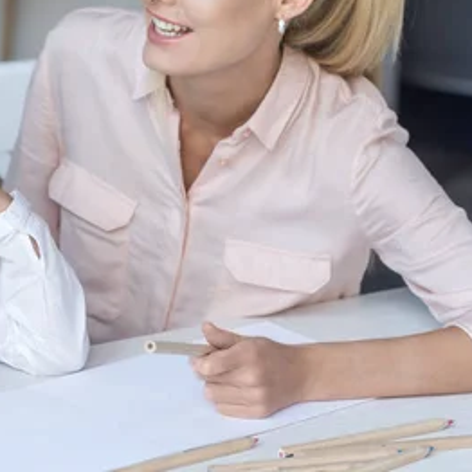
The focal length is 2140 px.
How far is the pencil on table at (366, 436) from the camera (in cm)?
170.3
